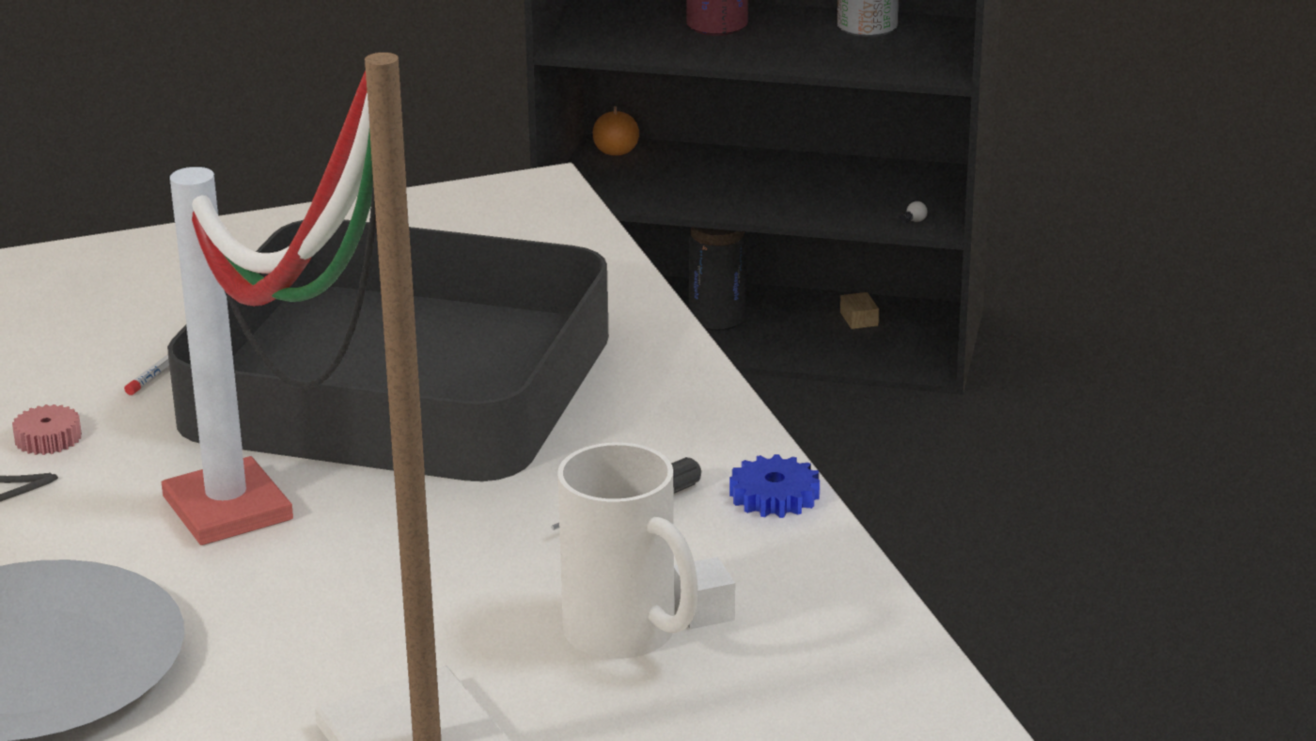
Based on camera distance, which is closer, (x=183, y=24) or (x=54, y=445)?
(x=54, y=445)

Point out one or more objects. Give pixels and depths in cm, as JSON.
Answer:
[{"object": "gear", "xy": [46, 429], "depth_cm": 171.8}]

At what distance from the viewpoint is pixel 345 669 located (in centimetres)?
149.3

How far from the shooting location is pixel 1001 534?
2.85 metres

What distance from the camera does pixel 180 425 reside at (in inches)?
68.23

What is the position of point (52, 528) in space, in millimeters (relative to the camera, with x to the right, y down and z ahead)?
(-392, 102, 1634)

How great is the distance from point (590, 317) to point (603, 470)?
304 mm

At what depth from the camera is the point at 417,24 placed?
4290 millimetres

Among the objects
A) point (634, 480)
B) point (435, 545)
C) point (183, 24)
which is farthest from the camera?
point (183, 24)

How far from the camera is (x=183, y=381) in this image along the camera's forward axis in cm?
170.9

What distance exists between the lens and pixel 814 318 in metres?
3.31

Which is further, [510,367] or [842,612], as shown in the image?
[510,367]

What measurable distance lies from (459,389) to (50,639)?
380 millimetres

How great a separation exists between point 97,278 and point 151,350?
13.4 centimetres

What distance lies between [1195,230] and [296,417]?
211.6cm

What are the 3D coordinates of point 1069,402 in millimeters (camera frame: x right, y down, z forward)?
(508, 39, 3122)

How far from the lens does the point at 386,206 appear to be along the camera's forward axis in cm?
124.2

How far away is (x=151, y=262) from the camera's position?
197.7cm
